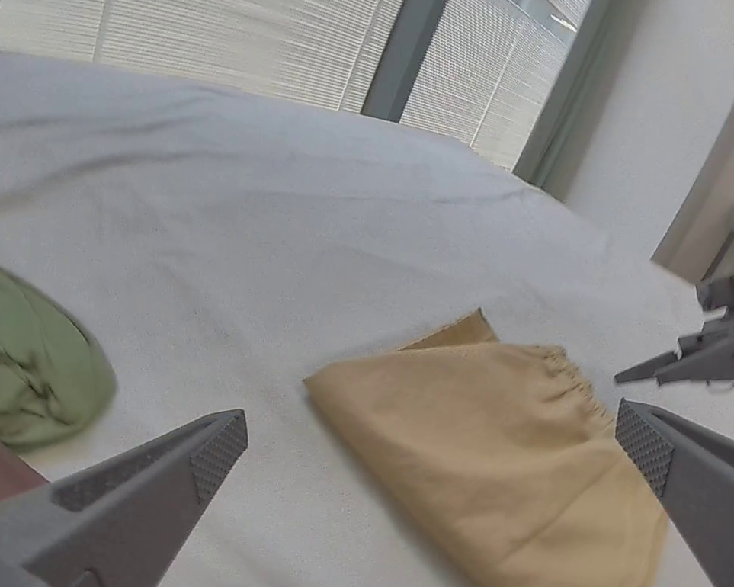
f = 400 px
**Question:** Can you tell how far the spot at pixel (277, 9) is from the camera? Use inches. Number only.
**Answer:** 41.0

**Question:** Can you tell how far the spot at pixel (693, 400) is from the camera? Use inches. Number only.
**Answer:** 16.5

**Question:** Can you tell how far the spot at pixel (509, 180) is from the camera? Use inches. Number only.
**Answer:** 48.3

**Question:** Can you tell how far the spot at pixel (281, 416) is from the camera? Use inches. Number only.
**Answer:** 10.5

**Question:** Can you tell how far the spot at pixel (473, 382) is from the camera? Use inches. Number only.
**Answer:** 11.8

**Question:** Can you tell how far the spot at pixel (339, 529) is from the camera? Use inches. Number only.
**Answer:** 8.5

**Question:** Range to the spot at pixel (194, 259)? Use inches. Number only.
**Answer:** 14.2

